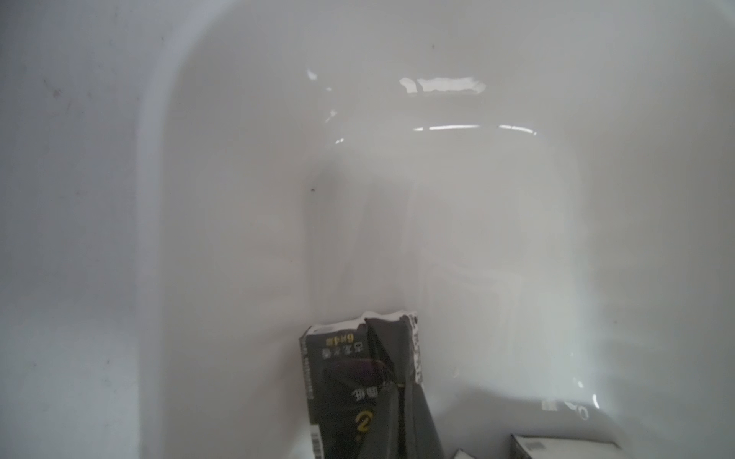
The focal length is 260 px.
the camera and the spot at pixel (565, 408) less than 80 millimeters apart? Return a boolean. false
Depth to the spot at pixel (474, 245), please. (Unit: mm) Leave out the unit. 121
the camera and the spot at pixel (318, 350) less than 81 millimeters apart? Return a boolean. false
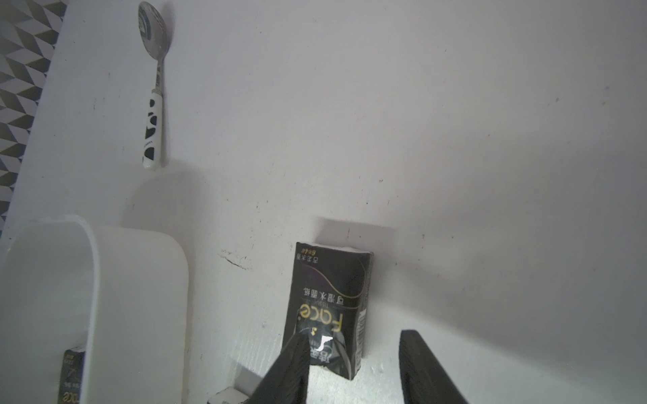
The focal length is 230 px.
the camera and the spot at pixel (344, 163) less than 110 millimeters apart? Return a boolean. false
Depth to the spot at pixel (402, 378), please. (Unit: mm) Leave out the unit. 88
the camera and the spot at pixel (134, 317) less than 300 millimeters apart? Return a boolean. true
